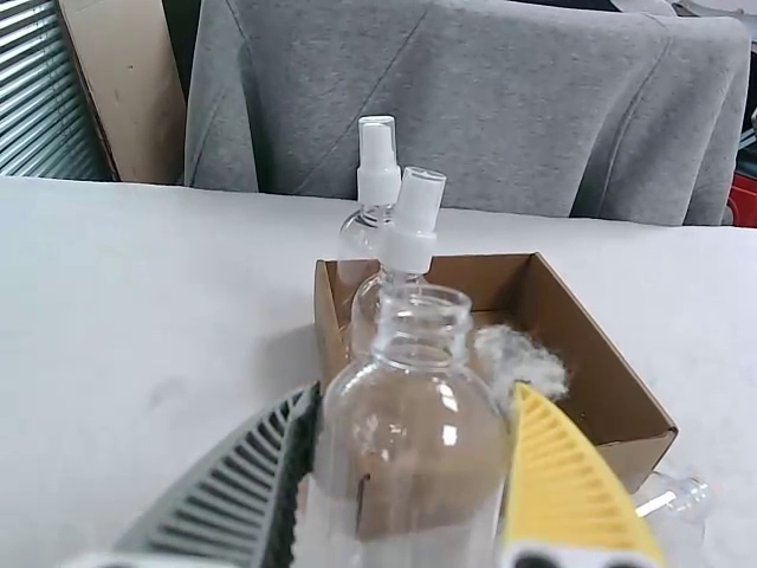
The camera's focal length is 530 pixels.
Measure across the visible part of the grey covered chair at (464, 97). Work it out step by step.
Actual size ≈ 51.2 cm
Opposite edges: (192, 76), (741, 119)
Size in pixels = √((741 − 192)² + (119 − 76)²) = 551 px
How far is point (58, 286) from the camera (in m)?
0.366
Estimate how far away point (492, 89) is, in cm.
43.6
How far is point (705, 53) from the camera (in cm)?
45.2
